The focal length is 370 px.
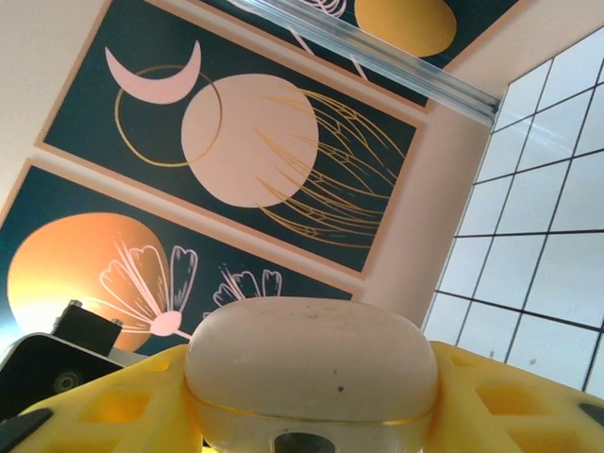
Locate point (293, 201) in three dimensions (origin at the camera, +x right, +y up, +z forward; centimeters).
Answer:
(-1.6, 5.4, 69.9)

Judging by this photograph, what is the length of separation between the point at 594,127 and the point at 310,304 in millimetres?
524

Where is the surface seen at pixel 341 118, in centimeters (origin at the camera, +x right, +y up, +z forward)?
(7.6, 21.6, 71.8)

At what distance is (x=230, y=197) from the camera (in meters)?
0.684

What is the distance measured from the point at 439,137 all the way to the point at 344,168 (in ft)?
0.674

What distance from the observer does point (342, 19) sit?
0.683 metres

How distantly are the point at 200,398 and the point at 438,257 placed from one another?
2.188 ft

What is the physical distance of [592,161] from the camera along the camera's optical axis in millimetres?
426

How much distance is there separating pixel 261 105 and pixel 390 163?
0.270 meters

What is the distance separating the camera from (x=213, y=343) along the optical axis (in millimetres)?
73

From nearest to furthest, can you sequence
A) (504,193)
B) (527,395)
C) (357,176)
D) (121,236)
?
1. (527,395)
2. (504,193)
3. (121,236)
4. (357,176)

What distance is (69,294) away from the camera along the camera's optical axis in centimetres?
63.8

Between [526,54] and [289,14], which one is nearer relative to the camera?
[526,54]

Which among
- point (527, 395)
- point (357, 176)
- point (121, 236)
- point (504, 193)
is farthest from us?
point (357, 176)

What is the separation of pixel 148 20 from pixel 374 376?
2.619 feet

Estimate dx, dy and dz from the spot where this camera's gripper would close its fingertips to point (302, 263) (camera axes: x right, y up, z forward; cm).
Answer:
(-0.1, -2.8, 60.1)

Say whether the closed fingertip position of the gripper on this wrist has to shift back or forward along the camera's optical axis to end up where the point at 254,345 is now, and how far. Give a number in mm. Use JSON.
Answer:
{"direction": "back", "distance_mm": 23}

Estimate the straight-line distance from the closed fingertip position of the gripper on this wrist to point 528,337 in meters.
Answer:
0.418

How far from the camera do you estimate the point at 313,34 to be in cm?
70.5

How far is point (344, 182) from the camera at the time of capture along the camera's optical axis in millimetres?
713

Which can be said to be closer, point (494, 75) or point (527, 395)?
point (527, 395)

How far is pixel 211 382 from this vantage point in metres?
0.070

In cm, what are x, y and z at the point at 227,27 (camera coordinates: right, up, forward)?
(-13.9, 38.1, 69.6)

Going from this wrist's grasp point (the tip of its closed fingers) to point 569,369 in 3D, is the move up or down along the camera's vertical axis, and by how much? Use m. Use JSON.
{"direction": "down", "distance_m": 0.099}

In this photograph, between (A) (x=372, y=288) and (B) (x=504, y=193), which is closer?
(B) (x=504, y=193)

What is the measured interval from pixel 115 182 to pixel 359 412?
0.693 metres

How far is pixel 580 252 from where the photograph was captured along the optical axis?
39.4 centimetres
